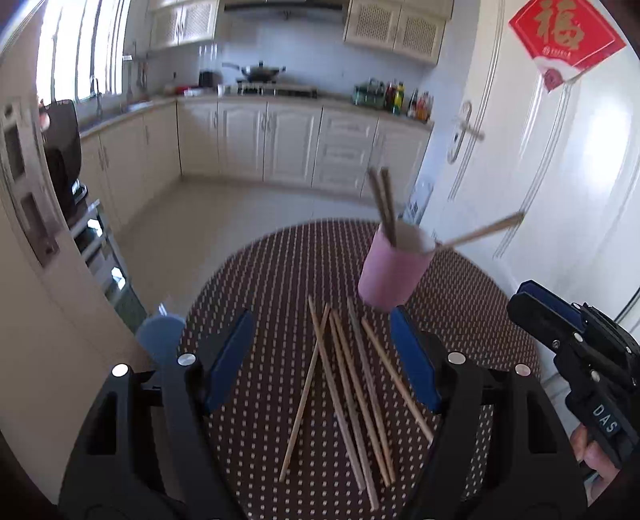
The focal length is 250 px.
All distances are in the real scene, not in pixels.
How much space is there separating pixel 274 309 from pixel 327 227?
0.685 feet

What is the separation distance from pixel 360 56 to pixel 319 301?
207.3 cm

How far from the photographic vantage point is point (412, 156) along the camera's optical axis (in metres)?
1.65

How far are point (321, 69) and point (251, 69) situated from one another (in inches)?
22.60

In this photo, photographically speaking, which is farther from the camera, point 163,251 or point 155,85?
point 155,85

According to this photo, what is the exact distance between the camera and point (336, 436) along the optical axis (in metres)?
0.20

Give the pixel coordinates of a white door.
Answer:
(540, 160)

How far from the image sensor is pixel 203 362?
0.07 metres

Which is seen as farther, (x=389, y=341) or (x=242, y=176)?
(x=242, y=176)

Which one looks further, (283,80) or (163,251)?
(283,80)

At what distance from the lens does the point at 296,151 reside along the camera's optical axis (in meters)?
1.71

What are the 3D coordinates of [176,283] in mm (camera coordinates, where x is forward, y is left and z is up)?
(1082, 725, -182)

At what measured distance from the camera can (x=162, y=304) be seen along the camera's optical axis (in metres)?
0.97

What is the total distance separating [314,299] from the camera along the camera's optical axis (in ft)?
1.09

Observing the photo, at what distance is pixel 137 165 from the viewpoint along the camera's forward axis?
123.9cm

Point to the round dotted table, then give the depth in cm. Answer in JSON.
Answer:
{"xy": [264, 280], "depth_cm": 34.7}

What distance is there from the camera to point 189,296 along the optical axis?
104.5 centimetres

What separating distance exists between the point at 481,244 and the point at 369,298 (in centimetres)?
49.3

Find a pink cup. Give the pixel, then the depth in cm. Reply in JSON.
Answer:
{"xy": [394, 269], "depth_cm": 28.2}

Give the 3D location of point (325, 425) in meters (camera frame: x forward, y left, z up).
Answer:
(0.205, -0.005, -0.182)
